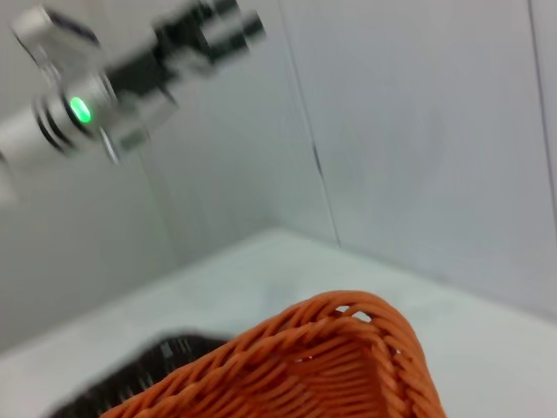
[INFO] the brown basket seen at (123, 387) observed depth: 58.9 cm
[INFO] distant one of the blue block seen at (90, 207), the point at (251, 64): Can't see any blue block
